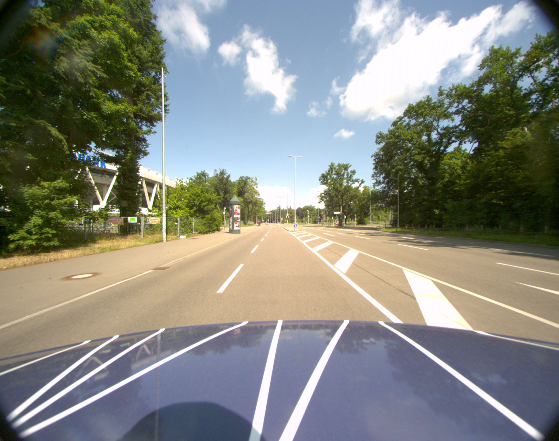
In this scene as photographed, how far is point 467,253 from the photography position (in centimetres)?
908

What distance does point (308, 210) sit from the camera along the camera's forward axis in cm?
7883

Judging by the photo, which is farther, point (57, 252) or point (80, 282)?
point (57, 252)

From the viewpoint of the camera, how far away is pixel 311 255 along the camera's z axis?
9.51 m

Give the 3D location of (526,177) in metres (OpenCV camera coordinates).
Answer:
(19.48, -3.59, 15.58)

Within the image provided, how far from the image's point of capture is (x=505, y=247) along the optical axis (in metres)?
11.3

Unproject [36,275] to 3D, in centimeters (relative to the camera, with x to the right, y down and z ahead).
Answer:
(-828, 178, 665)

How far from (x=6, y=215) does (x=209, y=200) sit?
1711 centimetres

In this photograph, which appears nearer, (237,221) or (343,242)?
(343,242)

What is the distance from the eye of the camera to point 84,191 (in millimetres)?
12216

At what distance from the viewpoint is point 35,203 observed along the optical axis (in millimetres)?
8403

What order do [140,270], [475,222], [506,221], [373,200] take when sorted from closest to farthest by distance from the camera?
[140,270] < [506,221] < [475,222] < [373,200]

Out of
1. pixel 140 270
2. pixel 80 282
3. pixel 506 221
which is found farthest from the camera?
pixel 506 221

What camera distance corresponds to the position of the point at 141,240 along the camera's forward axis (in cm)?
1553

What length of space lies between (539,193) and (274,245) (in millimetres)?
22606

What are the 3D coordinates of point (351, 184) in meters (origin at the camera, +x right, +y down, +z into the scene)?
(19.38, -10.45, 53.62)

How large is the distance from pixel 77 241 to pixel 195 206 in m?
13.0

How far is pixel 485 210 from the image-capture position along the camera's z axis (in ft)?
66.0

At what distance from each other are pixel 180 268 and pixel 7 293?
403 cm

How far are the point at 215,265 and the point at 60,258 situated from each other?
7.26 metres

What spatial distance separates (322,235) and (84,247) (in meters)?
19.1

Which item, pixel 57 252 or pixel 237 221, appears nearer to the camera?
pixel 57 252

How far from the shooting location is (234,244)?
15.2 meters
